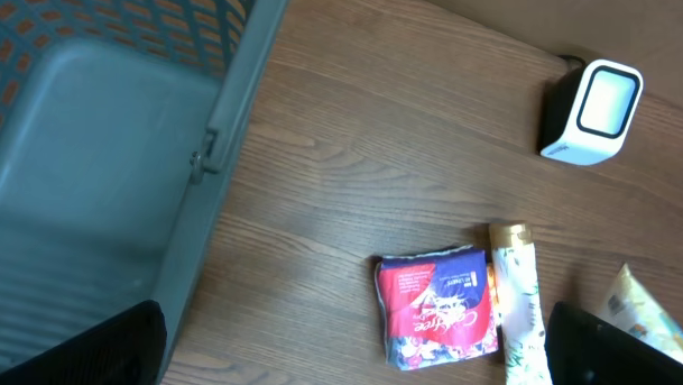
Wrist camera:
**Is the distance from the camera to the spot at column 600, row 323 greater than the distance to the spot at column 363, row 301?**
No.

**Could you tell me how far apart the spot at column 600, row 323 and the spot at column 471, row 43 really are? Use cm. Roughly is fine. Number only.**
53

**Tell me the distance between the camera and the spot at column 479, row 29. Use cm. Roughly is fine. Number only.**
53

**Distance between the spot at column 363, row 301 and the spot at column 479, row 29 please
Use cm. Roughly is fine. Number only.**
42

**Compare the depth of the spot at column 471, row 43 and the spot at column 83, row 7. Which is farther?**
spot at column 471, row 43

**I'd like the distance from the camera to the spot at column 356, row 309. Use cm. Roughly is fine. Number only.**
45

